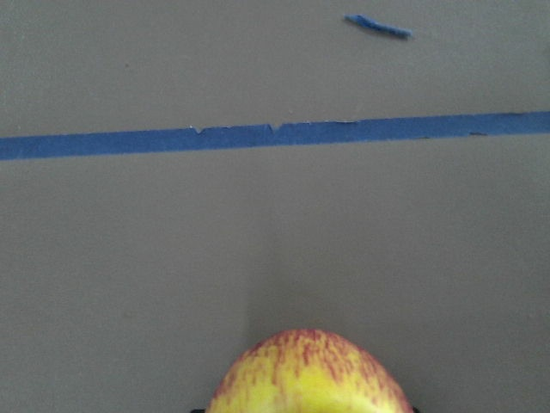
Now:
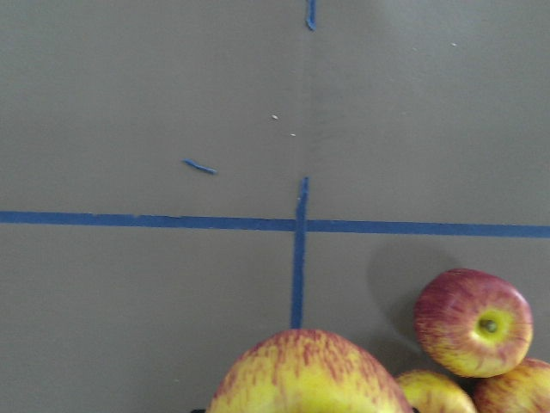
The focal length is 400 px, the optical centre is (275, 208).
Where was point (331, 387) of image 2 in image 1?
moved
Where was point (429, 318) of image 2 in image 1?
out of view
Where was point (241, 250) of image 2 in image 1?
[478, 174]
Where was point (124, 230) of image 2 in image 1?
[257, 154]
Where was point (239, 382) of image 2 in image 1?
moved
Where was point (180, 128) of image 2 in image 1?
out of view
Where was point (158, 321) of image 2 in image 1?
[344, 318]
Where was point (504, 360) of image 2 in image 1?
out of view
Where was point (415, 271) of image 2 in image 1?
out of view
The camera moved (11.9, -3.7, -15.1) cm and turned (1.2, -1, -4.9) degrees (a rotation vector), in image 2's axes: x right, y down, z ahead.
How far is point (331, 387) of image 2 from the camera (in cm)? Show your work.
In image 1: it moved, so can't triangulate
Depth by eye ≈ 12.7 cm
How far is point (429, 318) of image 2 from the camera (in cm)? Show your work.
In image 1: out of view, so can't triangulate
Depth by eye ≈ 27.2 cm
